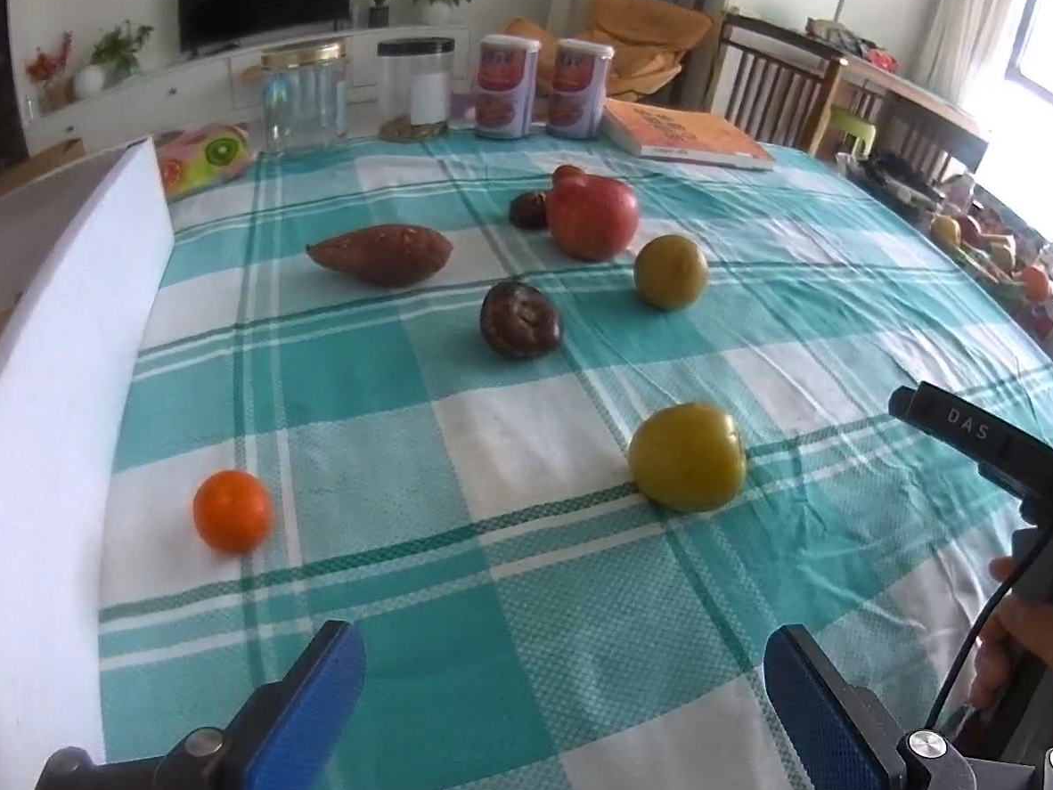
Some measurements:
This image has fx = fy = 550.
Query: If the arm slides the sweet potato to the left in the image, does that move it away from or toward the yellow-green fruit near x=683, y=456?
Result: Away from.
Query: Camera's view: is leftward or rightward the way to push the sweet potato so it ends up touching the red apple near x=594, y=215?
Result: Rightward.
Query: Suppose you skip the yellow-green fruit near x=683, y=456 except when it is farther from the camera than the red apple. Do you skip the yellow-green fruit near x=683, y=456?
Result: Yes.
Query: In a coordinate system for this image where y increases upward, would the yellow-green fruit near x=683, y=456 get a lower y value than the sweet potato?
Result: Yes.
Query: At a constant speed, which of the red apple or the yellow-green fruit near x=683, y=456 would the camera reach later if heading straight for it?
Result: The red apple.
